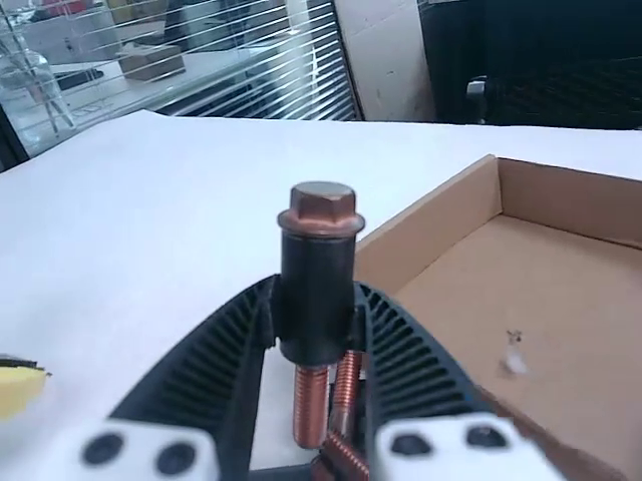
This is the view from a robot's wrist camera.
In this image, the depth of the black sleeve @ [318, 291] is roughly 113 millimetres.
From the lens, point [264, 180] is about 441 millimetres away.
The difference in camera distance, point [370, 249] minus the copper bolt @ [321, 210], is 114 millimetres.
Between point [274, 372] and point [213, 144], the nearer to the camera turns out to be point [274, 372].
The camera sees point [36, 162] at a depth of 637 millimetres.
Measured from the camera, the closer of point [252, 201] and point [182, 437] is point [182, 437].
